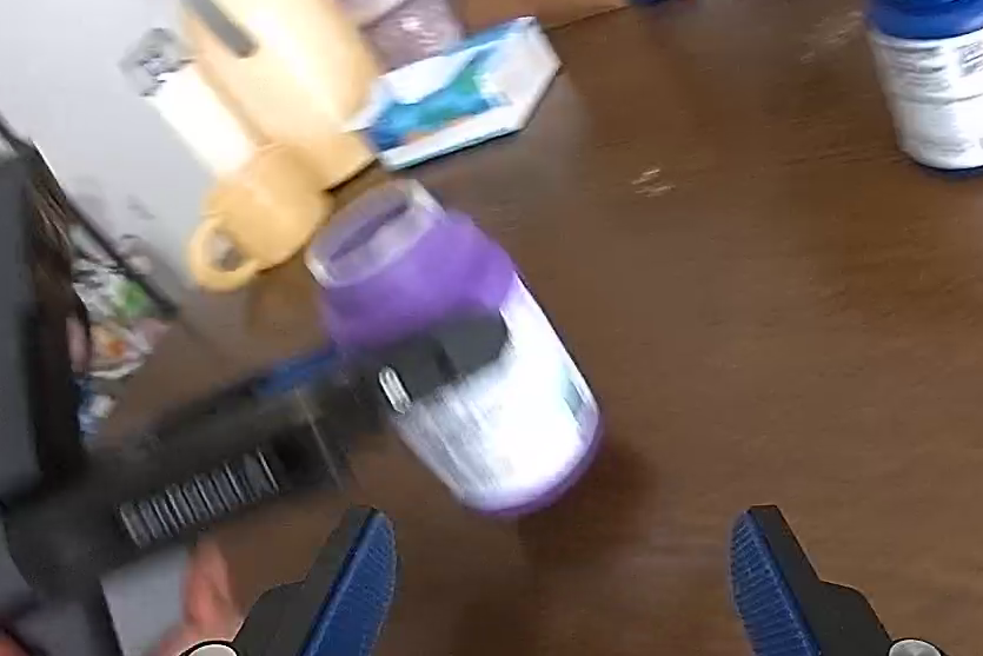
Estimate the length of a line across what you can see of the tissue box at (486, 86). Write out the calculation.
Actual size ~ 16.5 cm
Endpoints: (366, 138), (557, 56)
Size in pixels = sqrt((557 - 366)**2 + (138 - 56)**2) = 208 px
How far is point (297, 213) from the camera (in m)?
0.583
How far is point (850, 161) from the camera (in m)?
0.303
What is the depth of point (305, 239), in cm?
59.0
